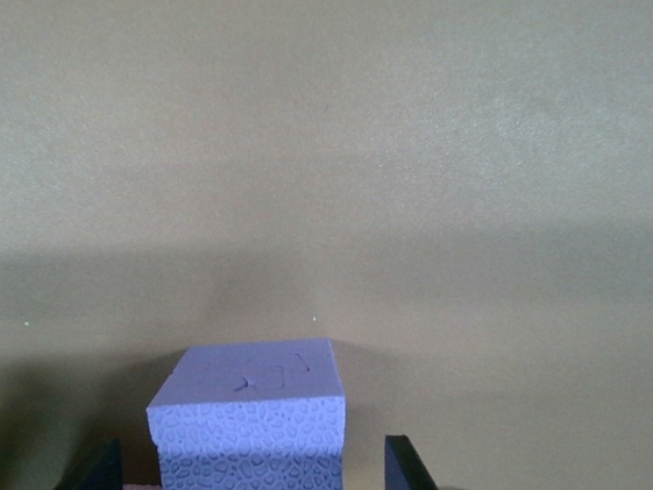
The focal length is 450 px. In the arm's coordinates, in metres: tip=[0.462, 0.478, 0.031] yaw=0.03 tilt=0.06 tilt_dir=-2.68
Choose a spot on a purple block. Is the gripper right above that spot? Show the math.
Purple block: at (253, 460)
Spot straight below the gripper: (253, 445)
Error right in the image: about 0.004 m
Error up in the image: about 0.014 m (measured in the arm's xy plane; from this camera angle, the point appears below the landing spot)
Image right, in the arm's axes = (cos(yaw), sin(yaw)) = (cos(0.03), sin(0.03)) = (1.000, 0.030)
Image up, in the arm's axes = (-sin(yaw), cos(yaw)) = (-0.030, 1.000)
Move = error right * image right + error up * image up = 0.004 * (1.000, 0.030) + 0.014 * (-0.030, 1.000) = (0.004, 0.014) m
Goal = tip + move = (0.462, 0.478) + (0.004, 0.014) = (0.466, 0.492) m
Length of the move = sqrt(0.004^2 + 0.014^2) = 0.015 m
Lined up (within 0.02 m)? 0.015 < 0.02, so yes
